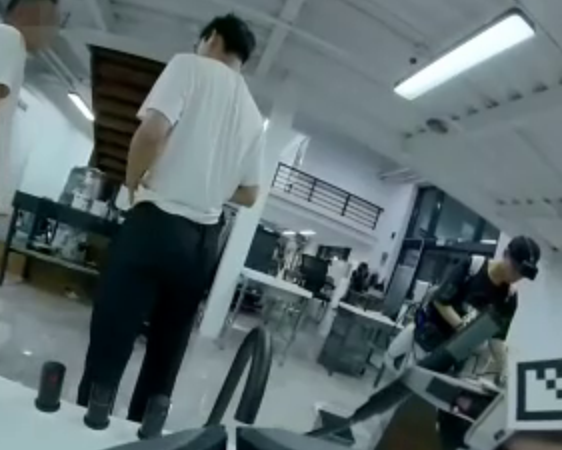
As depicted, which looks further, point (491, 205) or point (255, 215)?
point (491, 205)

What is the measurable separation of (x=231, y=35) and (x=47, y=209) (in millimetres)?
2154

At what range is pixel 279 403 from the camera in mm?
2023

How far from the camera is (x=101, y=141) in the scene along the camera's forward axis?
4120 mm

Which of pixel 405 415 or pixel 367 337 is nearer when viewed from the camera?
pixel 405 415

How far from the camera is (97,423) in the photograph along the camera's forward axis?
0.391 meters

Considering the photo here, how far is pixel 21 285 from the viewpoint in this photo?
216.7 cm

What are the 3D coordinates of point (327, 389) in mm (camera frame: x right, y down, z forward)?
(485, 1546, 2641)

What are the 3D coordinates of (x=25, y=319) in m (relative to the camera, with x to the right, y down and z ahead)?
(-1.838, 0.624, 1.631)

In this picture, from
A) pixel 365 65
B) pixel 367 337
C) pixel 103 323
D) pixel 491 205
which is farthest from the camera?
pixel 491 205

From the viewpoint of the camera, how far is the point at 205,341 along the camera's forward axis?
107.15 inches

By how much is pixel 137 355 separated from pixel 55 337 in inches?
24.00

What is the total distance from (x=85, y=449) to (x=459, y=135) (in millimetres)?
3549

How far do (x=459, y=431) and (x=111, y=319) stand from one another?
0.903 metres

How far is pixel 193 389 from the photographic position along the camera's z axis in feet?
5.702

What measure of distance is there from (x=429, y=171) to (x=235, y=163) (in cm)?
353.1

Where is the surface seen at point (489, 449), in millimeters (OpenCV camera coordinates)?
(191, 181, 199)

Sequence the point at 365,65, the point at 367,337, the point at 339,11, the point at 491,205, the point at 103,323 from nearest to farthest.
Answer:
the point at 103,323
the point at 339,11
the point at 365,65
the point at 367,337
the point at 491,205

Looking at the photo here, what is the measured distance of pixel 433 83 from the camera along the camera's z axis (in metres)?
2.142

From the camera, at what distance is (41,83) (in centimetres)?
390.7

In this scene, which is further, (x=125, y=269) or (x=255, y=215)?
(x=255, y=215)

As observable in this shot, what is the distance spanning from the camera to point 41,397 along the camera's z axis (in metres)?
0.369

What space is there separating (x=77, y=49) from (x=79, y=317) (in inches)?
127.08
